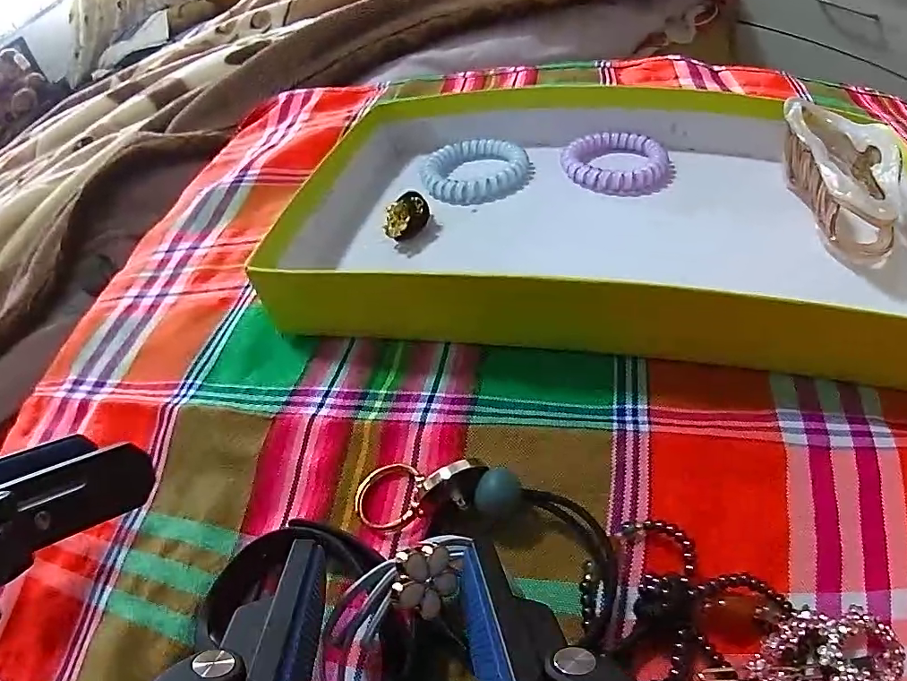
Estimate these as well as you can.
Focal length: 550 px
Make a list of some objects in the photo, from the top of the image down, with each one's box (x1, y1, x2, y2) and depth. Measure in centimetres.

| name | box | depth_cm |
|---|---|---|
| purple spiral hair tie | [560, 132, 672, 195] | 22.6 |
| blue spiral hair tie | [423, 139, 532, 205] | 22.9 |
| black gold ring | [384, 191, 432, 243] | 21.7 |
| black hair tie | [431, 467, 620, 653] | 12.2 |

